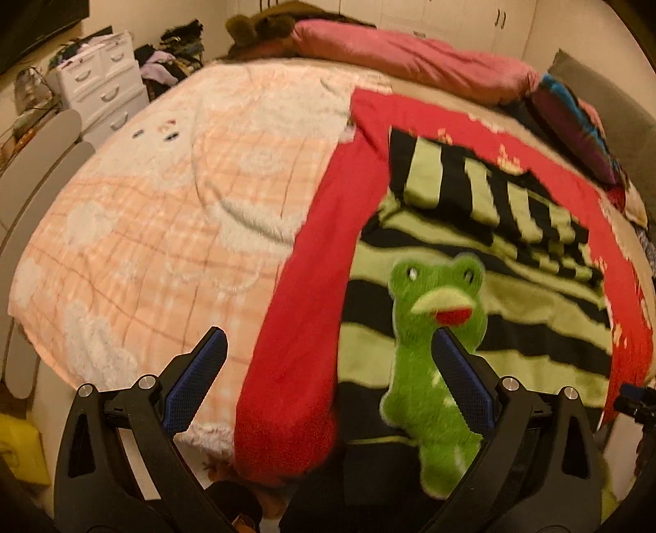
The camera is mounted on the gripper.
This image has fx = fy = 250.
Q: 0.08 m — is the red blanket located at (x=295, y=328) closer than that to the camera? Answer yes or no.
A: no
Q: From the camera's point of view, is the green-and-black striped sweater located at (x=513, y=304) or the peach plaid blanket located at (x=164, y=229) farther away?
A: the peach plaid blanket
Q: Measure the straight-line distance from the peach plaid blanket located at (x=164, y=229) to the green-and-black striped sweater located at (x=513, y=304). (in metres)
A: 0.402 m
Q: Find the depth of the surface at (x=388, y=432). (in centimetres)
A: 12.7 cm
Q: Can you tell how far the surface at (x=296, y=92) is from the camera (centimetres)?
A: 49.0 cm
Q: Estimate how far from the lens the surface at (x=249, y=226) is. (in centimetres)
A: 26.1 cm
